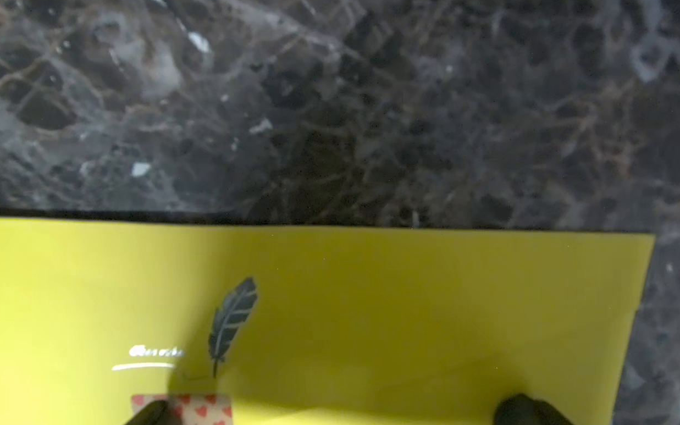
From where this photo was taken, how far away is the point at (363, 88) (centimetres)?
7.9 cm
Nearer to camera: the point at (376, 399), or the point at (399, 26)?
the point at (399, 26)
What's the range from the camera to the point at (7, 115) (centimetres)?
8.2 cm
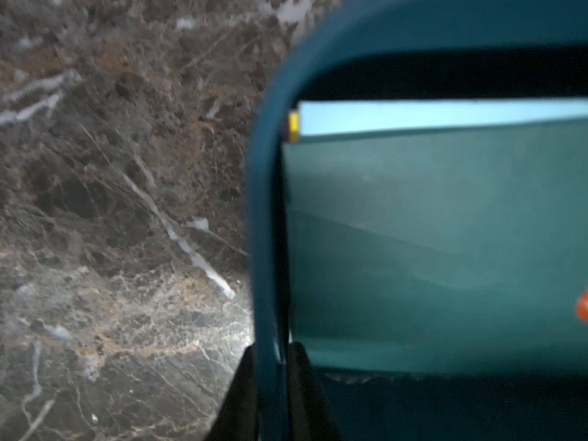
From where this photo was taken, how far away is the point at (451, 153) (centimetres)?
8.2 cm
Nearer to camera: the dark green envelope located at (458, 247), or the point at (22, 391)?
the dark green envelope located at (458, 247)
What's the range from the camera to the point at (125, 201) (centimetres)?
12.3 cm
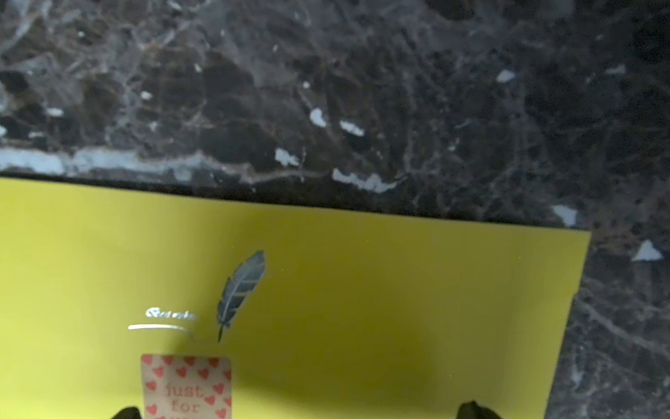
From where this photo was taken, how far away is the point at (211, 376) (centimetres)?
10.6 cm
What's the range from the camera to the veined marble worktop located at (293, 26) (centimetres)?
9.2 cm
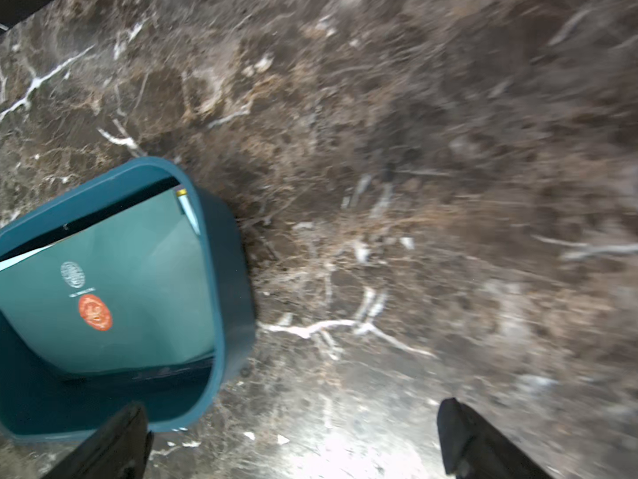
From where this photo was taken, how far away is the point at (360, 136) (centimetres)?
22.0 cm
What's the range from the camera to the green envelope located at (112, 293) (centimetres)?
20.2 cm
